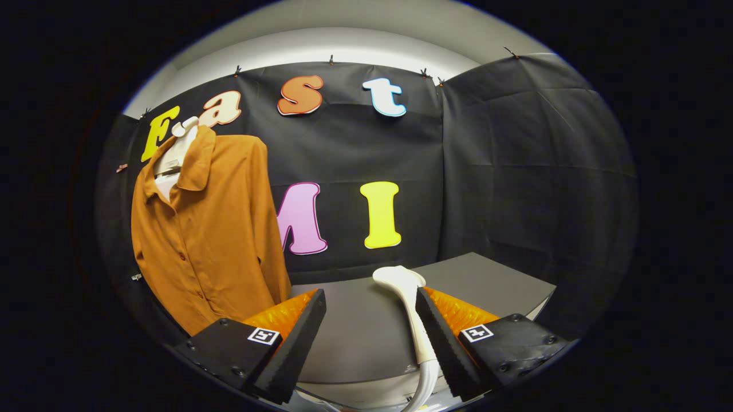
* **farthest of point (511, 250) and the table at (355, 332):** point (511, 250)
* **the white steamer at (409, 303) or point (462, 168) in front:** the white steamer at (409, 303)
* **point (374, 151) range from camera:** 31.0in
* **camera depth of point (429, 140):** 34.3in
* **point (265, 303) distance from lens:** 10.4in
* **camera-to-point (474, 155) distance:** 31.3in
